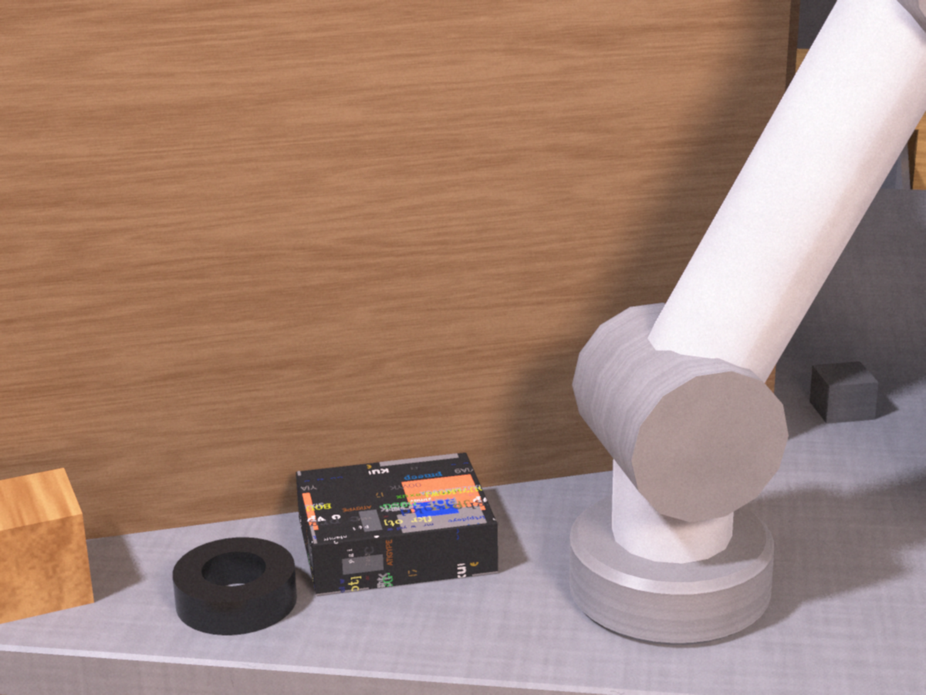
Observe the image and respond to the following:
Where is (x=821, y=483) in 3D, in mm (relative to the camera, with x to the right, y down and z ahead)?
(201, 77, 914)

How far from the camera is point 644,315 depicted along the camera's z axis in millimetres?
783

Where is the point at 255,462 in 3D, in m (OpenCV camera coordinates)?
(-0.112, 0.062, 0.877)

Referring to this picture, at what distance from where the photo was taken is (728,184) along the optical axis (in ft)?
2.875

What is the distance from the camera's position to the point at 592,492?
91.0 cm

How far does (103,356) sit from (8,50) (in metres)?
0.163

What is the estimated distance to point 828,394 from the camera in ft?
3.194

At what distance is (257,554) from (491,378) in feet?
0.538

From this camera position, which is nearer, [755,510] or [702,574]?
[702,574]

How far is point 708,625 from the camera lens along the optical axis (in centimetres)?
76.6

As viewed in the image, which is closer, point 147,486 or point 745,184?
point 745,184

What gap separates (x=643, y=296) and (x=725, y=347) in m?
0.160

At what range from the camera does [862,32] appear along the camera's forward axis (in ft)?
2.307

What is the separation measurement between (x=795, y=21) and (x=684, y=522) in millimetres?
276

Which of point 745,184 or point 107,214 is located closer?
point 745,184

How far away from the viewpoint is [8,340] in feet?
2.685

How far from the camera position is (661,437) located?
2.389 ft

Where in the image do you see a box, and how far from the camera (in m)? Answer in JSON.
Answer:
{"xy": [395, 523], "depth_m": 0.822}
